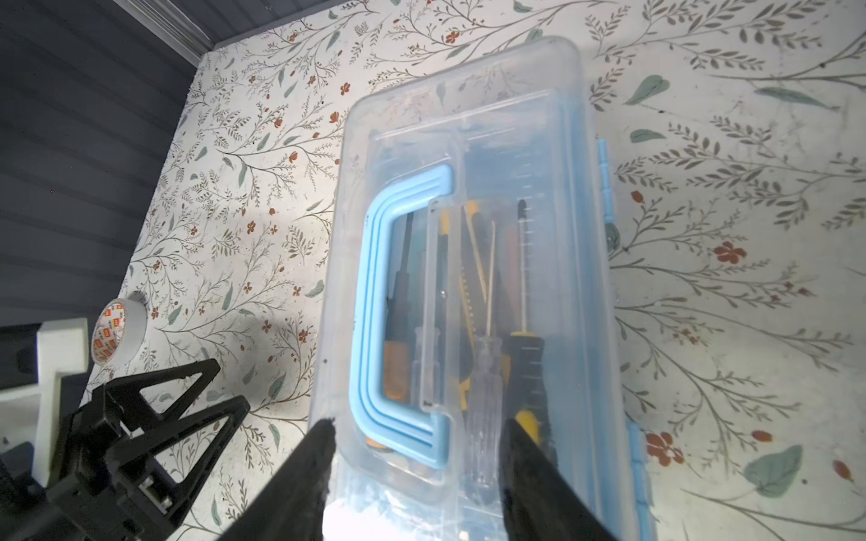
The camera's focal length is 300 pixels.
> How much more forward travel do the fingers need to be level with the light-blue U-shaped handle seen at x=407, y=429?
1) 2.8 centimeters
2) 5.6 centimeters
1)
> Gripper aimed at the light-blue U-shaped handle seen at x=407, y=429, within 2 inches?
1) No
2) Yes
2)
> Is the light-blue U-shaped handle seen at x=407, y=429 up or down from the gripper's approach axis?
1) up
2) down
2)
